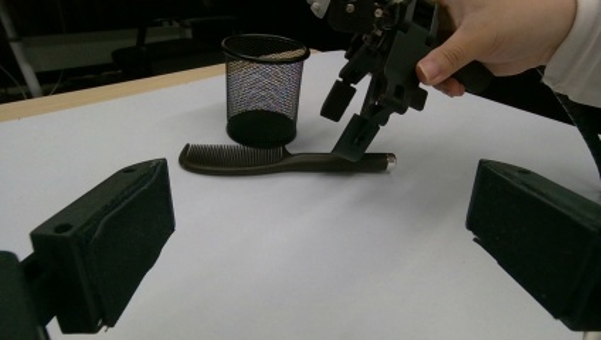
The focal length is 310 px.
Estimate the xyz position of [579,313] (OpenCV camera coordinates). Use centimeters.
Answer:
(5.9, 3.0, 6.4)

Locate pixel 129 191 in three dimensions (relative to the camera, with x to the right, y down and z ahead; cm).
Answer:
(-4.0, 0.5, 7.2)

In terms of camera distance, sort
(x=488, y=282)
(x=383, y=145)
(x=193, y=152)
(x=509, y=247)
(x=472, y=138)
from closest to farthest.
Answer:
1. (x=509, y=247)
2. (x=488, y=282)
3. (x=193, y=152)
4. (x=383, y=145)
5. (x=472, y=138)

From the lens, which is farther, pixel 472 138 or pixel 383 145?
pixel 472 138

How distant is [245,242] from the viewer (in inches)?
9.28

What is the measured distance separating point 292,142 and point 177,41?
1195 mm

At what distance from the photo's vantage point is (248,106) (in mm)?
314

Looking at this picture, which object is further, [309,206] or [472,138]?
[472,138]

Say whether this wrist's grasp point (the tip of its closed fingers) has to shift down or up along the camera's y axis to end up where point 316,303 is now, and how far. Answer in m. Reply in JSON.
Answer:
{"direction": "down", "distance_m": 0.086}

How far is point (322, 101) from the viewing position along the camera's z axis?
1.519 ft

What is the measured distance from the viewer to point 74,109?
1.195 feet

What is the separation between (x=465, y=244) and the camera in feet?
0.85

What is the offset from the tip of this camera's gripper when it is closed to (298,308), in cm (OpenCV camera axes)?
(-1.1, 8.7, 8.7)

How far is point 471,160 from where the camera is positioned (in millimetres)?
373

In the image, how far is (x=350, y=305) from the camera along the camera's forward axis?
0.671 feet

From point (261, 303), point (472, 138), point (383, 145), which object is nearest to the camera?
point (261, 303)

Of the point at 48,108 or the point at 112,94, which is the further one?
the point at 112,94

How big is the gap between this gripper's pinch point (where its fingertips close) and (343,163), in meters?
0.20

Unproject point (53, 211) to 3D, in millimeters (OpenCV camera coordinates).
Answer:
(-191, 32, 235)

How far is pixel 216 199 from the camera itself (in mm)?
271

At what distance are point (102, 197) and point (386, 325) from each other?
187 millimetres

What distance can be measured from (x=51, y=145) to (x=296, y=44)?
0.894 feet

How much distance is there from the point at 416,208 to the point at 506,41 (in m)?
0.15

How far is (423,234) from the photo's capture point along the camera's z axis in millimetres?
265

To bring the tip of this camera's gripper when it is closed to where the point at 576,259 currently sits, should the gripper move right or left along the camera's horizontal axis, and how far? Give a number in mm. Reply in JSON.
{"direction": "right", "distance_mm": 48}

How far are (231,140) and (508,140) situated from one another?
0.38m

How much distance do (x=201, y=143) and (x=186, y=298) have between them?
0.18m
